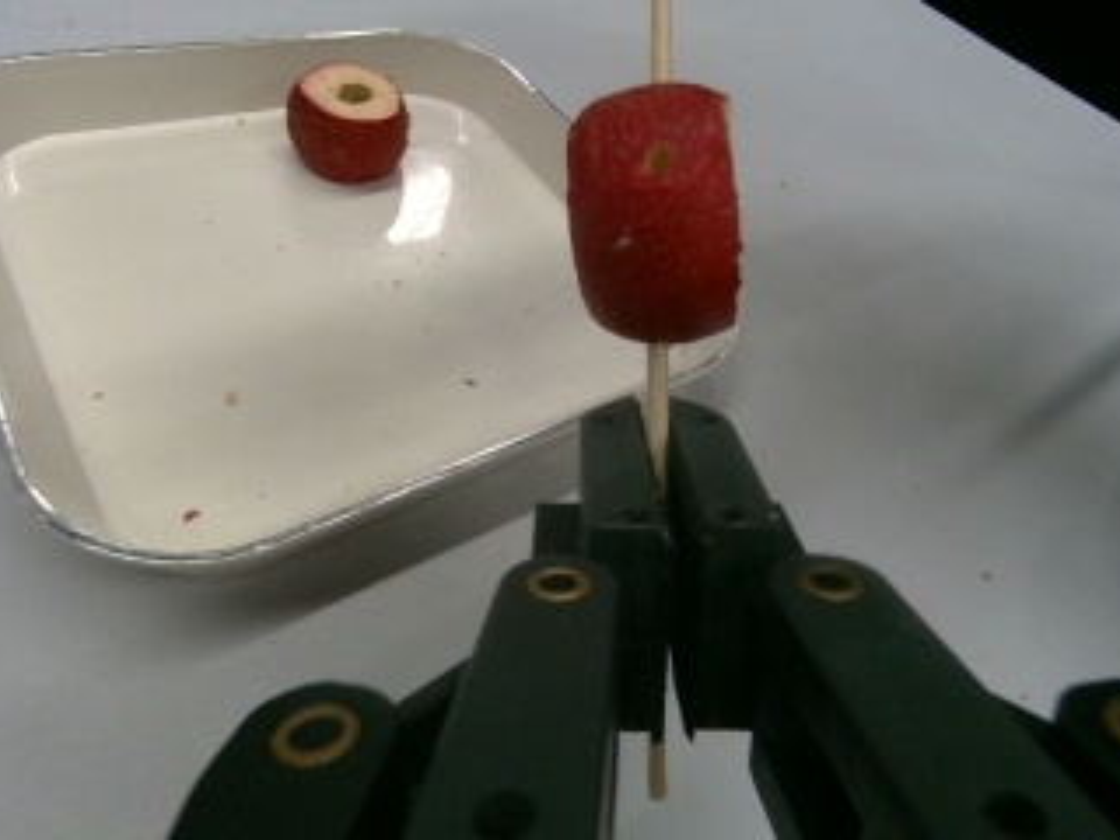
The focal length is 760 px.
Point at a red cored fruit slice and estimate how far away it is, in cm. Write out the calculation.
Location: (656, 215)
Opposite edges: (644, 89), (663, 340)
Span in the image = sqrt((663 - 644)**2 + (340 - 89)**2) = 252 px
Real span ~ 2.4 cm
Distance = focal length * real span / span in the image = 760 * 2.4 / 252 = 7.2 cm
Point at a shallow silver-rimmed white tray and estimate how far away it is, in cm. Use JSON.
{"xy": [278, 344], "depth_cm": 16.3}
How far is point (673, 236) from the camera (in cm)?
7.1
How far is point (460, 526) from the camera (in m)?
0.15
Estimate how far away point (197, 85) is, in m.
0.20
